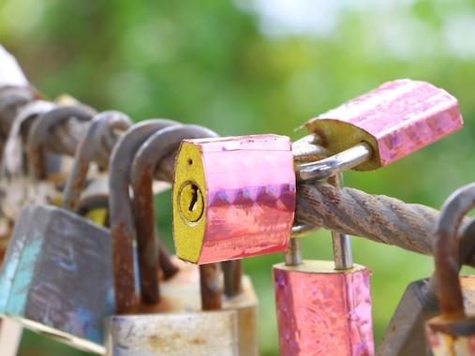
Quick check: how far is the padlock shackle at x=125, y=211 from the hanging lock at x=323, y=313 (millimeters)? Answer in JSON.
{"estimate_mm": 58}
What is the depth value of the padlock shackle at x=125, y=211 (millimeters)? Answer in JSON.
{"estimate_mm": 319}
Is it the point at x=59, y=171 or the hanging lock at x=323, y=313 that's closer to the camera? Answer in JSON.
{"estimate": "hanging lock at x=323, y=313"}
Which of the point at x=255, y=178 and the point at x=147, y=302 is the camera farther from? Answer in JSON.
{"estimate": "point at x=147, y=302"}
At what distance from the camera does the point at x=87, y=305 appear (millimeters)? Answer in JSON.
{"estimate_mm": 327}
